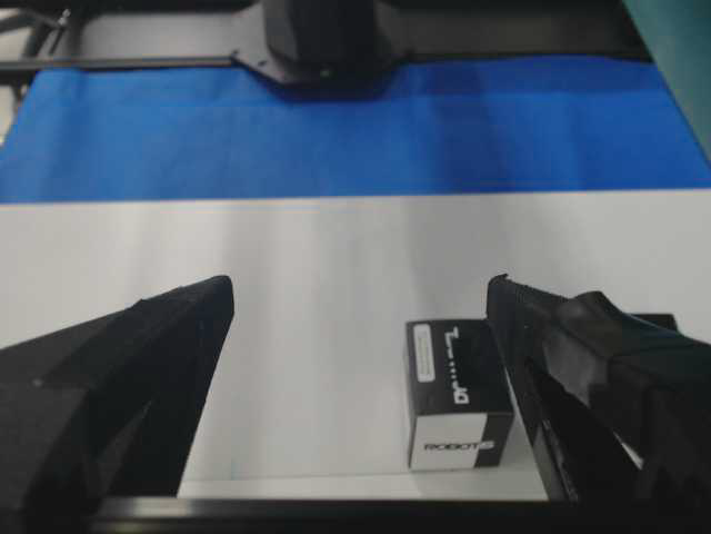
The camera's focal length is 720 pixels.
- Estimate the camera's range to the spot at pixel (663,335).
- 4.3 inches
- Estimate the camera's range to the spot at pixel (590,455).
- 4.7 inches
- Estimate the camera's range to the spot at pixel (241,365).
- 16.9 inches
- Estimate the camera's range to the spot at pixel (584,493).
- 4.5 inches
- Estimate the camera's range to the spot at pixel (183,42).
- 32.8 inches
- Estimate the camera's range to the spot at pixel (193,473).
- 15.1 inches
